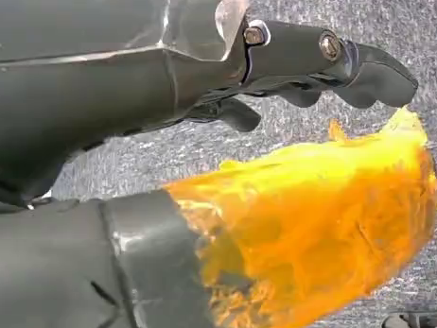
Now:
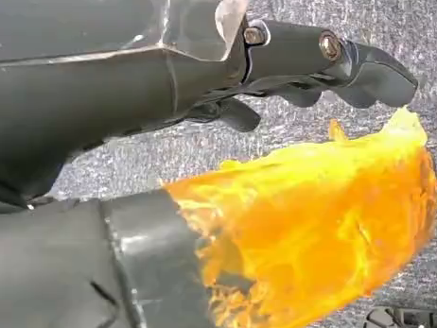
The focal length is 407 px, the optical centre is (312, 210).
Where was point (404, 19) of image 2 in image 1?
[390, 28]
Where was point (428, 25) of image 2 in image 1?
[413, 30]
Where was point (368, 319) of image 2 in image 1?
out of view
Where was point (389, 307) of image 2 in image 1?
[403, 313]
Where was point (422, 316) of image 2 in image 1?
out of view
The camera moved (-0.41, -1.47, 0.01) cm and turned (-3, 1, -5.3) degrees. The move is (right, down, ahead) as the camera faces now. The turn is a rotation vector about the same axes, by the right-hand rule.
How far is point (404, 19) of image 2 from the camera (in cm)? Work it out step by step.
In image 1: (390, 28)
Lens distortion: small
With the camera's turn undone = (390, 28) rotated by (3, -1, 5.3) degrees = (402, 10)
Shift in y = 10 - 19 = -9 px, too small to triangulate
Depth by eye ~ 71.3 cm
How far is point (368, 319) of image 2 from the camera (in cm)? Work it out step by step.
In image 1: out of view, so can't triangulate
Depth by eye ~ 69.2 cm
